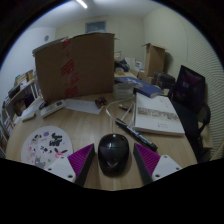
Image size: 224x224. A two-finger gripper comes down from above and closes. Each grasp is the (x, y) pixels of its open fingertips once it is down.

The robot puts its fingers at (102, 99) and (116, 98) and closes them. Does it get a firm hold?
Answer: No

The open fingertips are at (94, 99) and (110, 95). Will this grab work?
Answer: No

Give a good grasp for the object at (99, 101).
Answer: [[91, 106], [110, 100]]

